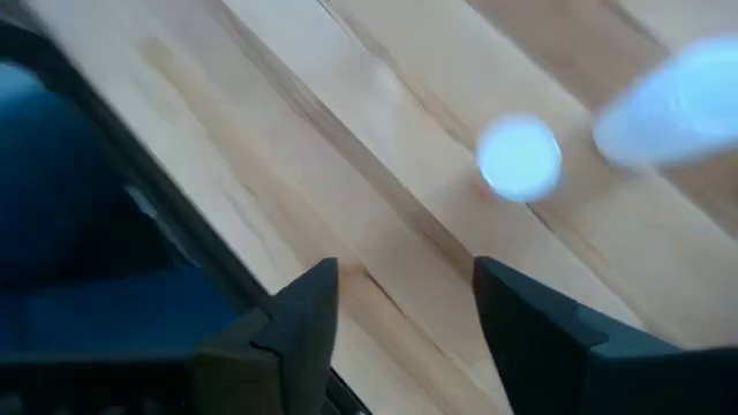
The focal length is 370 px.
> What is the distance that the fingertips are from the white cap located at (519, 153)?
That's about 6 cm.
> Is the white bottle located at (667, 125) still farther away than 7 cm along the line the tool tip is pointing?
No.
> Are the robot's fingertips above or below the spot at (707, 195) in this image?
In the image, the robot's fingertips are below the spot at (707, 195).
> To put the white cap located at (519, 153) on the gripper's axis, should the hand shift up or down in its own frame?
The gripper should go up.
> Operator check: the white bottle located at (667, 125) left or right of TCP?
Looks like right.
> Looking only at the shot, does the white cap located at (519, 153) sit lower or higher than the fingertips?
The white cap located at (519, 153) is higher in the shot.
